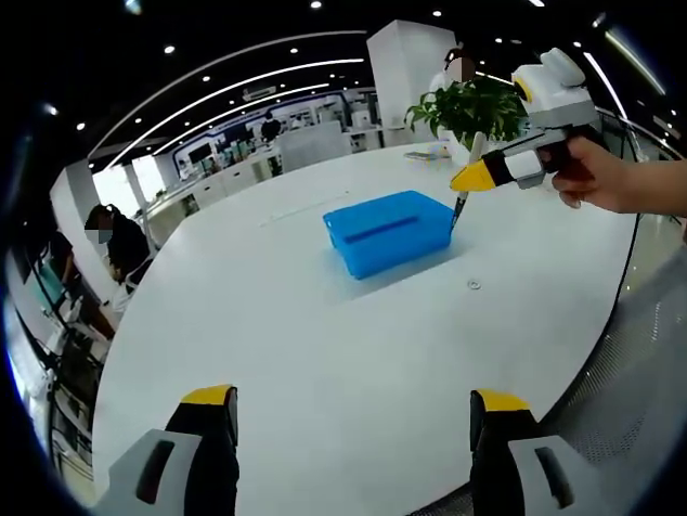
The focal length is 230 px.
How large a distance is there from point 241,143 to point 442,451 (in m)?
5.739

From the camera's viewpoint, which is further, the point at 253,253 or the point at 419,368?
the point at 253,253

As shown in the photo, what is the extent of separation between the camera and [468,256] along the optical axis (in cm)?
29.1

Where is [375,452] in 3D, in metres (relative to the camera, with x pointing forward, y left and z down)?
(0.129, -0.023, 0.150)

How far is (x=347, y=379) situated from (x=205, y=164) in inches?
217.01

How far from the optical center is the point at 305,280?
32.3 centimetres

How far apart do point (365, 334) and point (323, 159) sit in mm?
1597

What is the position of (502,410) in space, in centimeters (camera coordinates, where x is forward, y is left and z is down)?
(6.2, -6.6, 6.2)

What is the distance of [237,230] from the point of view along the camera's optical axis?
1.821 ft

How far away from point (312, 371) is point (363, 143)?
161.17 inches

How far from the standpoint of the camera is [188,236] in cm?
65.8

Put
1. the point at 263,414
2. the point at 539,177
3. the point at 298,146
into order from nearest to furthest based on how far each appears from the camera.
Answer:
the point at 539,177
the point at 263,414
the point at 298,146

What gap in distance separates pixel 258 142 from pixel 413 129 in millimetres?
5026

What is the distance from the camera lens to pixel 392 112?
280.3 cm

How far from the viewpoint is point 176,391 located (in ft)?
0.647

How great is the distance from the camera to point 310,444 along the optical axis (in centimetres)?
14.2

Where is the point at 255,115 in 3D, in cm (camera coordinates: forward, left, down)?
(434.8, 209.5, -339.5)

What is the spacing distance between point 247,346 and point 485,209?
477 millimetres

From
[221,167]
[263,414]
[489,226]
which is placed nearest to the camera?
[263,414]

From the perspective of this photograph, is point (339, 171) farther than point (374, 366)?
Yes

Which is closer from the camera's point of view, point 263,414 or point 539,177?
point 539,177

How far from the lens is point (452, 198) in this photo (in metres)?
0.451

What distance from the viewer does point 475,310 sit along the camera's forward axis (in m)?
0.217
